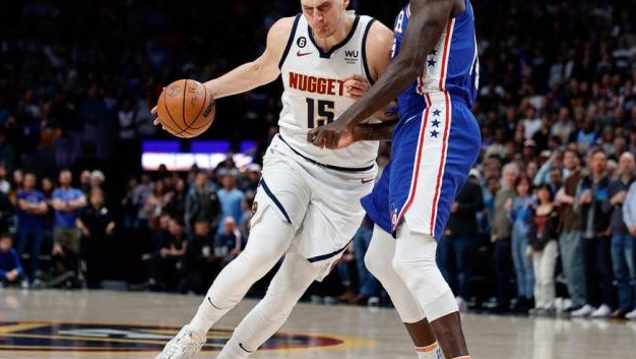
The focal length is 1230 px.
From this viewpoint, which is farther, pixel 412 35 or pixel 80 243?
pixel 80 243

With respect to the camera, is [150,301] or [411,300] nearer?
[411,300]

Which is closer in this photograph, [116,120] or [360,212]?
[360,212]

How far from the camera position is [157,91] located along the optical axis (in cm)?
2389

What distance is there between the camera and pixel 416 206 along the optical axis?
547cm

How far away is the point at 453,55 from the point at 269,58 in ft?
3.44

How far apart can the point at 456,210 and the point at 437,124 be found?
10.6 metres

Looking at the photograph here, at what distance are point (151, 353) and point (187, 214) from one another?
34.6 ft

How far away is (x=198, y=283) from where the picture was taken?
19013mm

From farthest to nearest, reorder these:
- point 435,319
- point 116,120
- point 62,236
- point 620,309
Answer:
point 116,120 → point 62,236 → point 620,309 → point 435,319

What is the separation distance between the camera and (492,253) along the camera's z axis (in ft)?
54.3

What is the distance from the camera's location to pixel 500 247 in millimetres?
16161

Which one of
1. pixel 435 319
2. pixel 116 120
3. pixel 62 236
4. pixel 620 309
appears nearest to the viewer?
pixel 435 319

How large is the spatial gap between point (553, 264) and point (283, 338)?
19.9 feet

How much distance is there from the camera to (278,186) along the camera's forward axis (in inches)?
234

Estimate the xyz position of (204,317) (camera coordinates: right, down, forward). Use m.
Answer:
(-0.54, 0.66, 5.86)

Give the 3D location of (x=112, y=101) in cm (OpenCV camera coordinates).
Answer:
(-406, -154, 2439)

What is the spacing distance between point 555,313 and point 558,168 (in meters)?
1.90

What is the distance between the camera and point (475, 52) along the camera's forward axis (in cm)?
571

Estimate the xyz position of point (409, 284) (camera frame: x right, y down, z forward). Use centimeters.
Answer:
(41, 47, 549)

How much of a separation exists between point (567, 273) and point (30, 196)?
906 cm

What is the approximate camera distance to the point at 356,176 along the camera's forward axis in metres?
6.18

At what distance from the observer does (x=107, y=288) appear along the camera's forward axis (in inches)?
799
